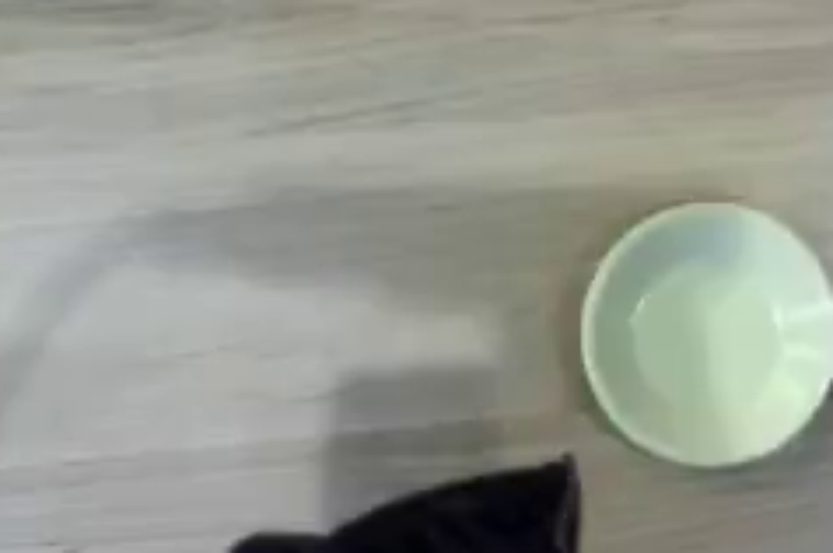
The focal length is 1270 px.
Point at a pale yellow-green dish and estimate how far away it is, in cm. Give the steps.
Location: (708, 316)
Edges: (710, 204), (710, 467)
Size in pixels = 467 - 204 = 263 px
True size: about 8.0 cm
Depth = focal length * true size / size in pixels = 1270 * 8.0 / 263 = 38.6 cm
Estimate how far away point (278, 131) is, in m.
0.379
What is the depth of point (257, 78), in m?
0.377
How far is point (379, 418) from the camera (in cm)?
38.7
